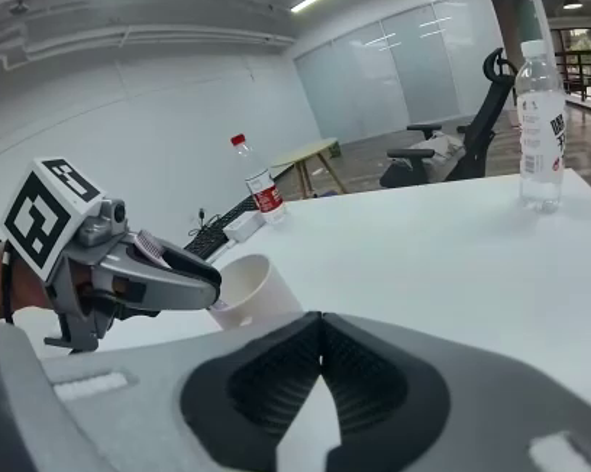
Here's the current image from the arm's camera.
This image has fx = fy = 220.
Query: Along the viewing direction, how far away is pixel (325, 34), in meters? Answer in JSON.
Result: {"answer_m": 3.427}
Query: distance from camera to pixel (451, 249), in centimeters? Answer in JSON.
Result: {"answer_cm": 23.7}
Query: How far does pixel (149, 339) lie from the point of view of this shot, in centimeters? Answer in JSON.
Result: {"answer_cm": 34.5}
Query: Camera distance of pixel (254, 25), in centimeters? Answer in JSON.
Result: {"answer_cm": 306.3}
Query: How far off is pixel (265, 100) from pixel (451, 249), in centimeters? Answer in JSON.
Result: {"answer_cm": 446.7}
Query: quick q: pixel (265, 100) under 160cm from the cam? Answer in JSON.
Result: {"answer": false}
